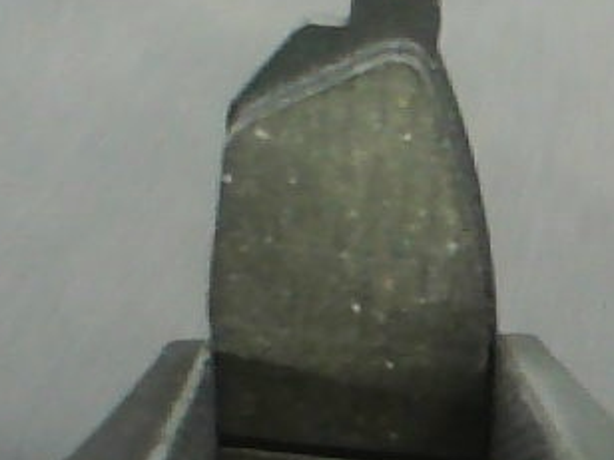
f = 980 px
Measured from the camera, the spot at (551, 315) is 39.2 cm away.
The z-distance from the camera to the spot at (319, 249) is 11.4 cm.
The image puts the spot at (254, 148) at a depth of 11.2 cm.
